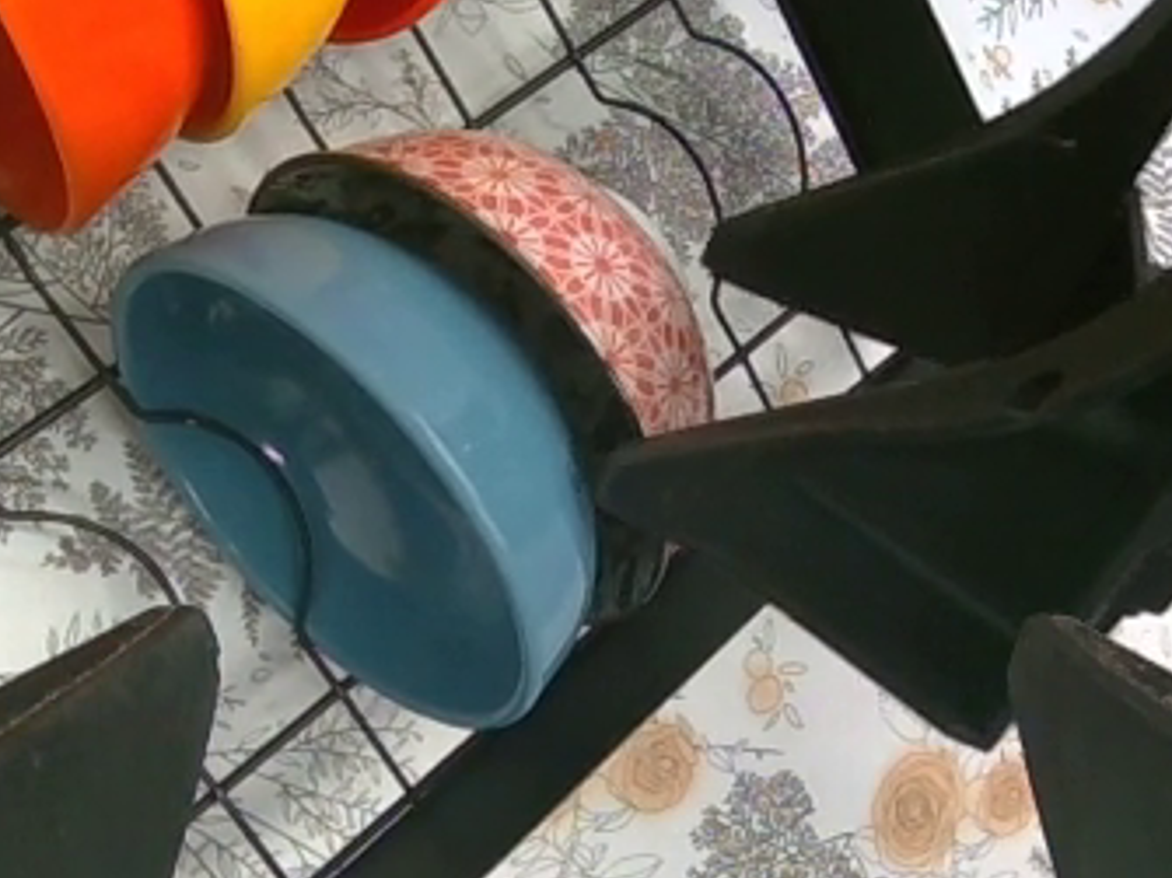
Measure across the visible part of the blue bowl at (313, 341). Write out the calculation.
Real size ≈ 10.1 cm
Opposite edges: (200, 231), (548, 673)
Apparent size = √((548 − 200)² + (673 − 231)²) = 563 px
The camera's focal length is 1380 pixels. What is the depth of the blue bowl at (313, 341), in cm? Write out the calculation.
Distance = focal length × real size ÷ apparent size = 1380 × 10.1 ÷ 563 = 24.8 cm
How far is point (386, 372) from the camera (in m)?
0.226
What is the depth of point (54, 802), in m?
0.109
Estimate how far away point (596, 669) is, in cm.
33.9
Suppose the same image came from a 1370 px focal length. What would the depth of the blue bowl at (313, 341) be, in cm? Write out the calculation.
Distance = focal length × real size ÷ apparent size = 1370 × 10.1 ÷ 563 = 24.6 cm
